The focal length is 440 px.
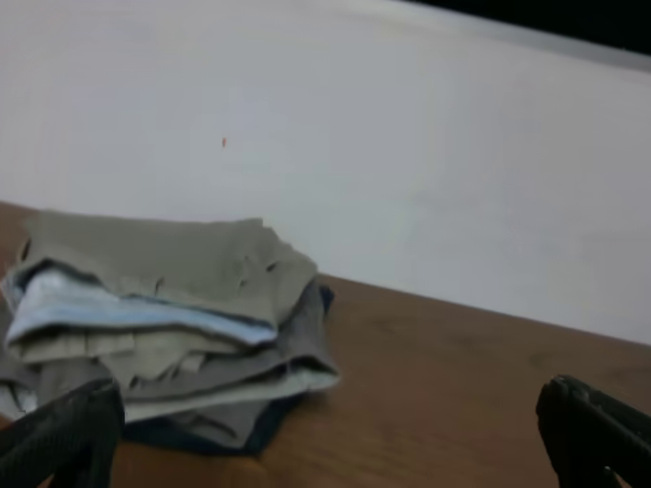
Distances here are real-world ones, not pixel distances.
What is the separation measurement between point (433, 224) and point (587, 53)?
0.274m

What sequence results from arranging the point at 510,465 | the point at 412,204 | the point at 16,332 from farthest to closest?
1. the point at 412,204
2. the point at 510,465
3. the point at 16,332

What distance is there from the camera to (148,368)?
295 millimetres

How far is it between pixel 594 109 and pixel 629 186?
0.116 m

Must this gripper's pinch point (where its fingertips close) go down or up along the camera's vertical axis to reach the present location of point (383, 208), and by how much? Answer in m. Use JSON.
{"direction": "up", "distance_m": 0.083}

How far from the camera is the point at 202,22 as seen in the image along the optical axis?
0.539 meters

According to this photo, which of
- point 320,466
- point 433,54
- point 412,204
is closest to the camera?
point 320,466

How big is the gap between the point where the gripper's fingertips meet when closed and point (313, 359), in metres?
0.249

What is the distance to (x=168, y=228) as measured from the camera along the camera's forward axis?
0.503 metres

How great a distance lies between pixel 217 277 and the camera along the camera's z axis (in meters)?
0.391

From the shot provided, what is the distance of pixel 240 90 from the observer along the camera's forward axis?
561 millimetres

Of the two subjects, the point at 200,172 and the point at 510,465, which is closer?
the point at 510,465

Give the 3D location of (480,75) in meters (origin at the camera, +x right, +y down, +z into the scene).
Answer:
(0.189, -0.205, 0.530)

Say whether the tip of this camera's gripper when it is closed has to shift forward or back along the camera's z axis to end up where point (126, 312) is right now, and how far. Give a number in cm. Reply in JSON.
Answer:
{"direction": "forward", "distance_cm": 20.0}

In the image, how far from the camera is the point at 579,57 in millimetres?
517

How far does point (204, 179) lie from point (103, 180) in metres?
0.147

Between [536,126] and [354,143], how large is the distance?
0.228 metres

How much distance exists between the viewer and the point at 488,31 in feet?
1.691

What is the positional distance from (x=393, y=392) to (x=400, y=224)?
0.798 feet

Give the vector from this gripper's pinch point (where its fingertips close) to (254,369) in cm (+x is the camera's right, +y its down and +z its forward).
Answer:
(-5.1, 5.6, 21.9)

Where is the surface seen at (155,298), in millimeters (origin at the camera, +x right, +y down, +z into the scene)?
(-121, 39, 316)

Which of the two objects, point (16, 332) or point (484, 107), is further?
point (484, 107)

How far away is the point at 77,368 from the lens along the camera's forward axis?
28.5 cm

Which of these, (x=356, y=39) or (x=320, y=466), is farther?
(x=356, y=39)

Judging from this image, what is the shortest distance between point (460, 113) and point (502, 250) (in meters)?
0.200

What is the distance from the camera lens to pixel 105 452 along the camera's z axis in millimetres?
89

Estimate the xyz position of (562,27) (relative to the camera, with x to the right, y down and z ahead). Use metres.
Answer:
(0.283, -0.258, 0.516)
